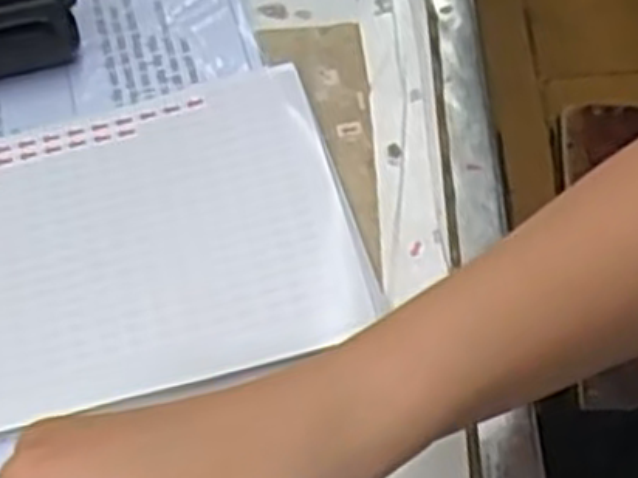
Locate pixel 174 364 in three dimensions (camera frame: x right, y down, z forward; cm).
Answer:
(-5.7, 4.9, 43.3)

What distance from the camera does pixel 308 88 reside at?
1.702ft

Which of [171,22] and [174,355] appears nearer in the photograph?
[174,355]

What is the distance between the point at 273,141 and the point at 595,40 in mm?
1196

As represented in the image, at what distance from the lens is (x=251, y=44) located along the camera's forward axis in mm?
535

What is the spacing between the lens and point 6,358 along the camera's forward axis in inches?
17.46

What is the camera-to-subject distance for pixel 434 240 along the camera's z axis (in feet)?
1.532

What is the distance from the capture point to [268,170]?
1.608 ft

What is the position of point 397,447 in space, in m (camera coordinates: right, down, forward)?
(0.021, 0.057, 0.296)

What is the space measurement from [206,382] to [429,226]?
0.117m

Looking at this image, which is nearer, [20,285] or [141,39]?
[20,285]

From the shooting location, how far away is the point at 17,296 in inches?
18.27

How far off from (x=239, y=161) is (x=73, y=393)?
0.127m

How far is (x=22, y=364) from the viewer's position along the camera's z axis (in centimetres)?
44.1

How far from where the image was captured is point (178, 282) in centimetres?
45.6

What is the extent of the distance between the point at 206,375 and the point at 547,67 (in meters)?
1.235

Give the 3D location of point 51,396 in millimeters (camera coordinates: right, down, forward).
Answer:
(-104, 62, 433)

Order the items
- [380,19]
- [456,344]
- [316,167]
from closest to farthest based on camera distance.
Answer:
[456,344] < [316,167] < [380,19]

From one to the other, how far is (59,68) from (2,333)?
14.5 cm

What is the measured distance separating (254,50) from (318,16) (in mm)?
39

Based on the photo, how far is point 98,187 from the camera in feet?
1.615

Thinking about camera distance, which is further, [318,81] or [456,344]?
[318,81]

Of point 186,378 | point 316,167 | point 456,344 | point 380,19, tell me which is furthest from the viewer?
point 380,19
